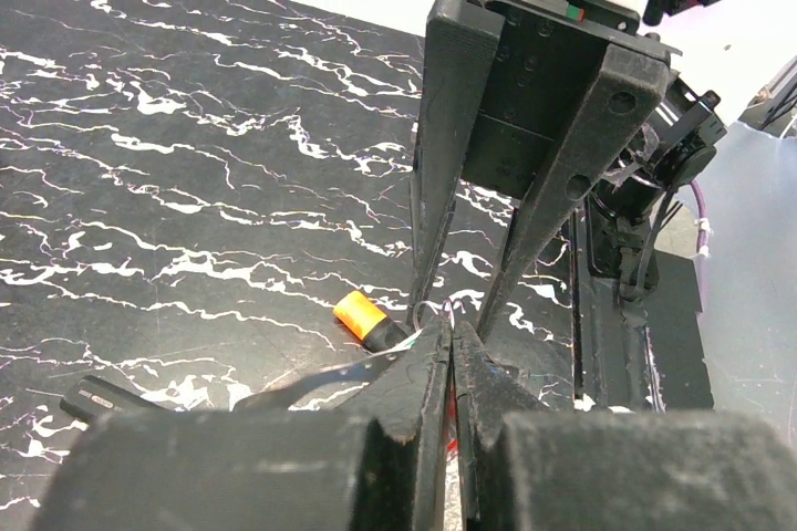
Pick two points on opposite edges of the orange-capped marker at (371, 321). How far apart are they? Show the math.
Actual size: about 2.8 cm
Edge pixels: (357, 339), (381, 309)
Size in the image = sqrt((381 - 357)^2 + (339 - 309)^2) = 38 px
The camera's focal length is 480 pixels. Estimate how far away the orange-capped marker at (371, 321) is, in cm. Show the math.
Distance = focal length * actual size / size in the image = 480 * 2.8 / 38 = 35.4 cm
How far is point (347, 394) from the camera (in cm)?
33.5
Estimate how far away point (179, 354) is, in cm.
32.5
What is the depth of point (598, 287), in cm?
44.5
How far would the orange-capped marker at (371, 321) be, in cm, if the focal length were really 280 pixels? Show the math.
Distance = focal length * actual size / size in the image = 280 * 2.8 / 38 = 20.6 cm
